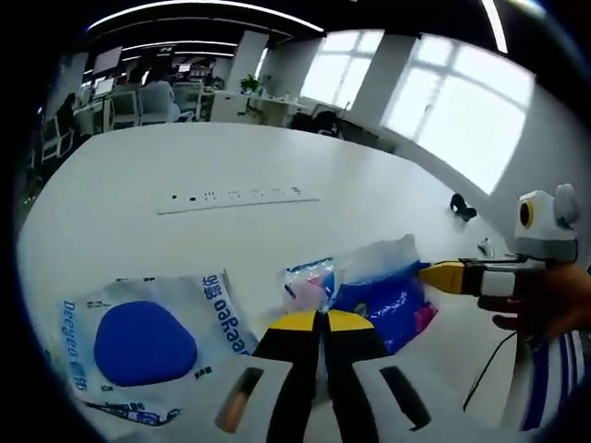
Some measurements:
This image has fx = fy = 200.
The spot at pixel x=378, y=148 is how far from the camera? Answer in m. I'd estimate 2.082 m.
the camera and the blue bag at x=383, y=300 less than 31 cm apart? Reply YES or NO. YES
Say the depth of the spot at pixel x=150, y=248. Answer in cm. It's roughly 17.1 cm from the lens.
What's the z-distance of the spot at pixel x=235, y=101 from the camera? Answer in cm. 224.9 cm or so.
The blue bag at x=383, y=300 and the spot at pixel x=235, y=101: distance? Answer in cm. About 307.4 cm apart.
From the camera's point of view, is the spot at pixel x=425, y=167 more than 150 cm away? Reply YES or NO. YES
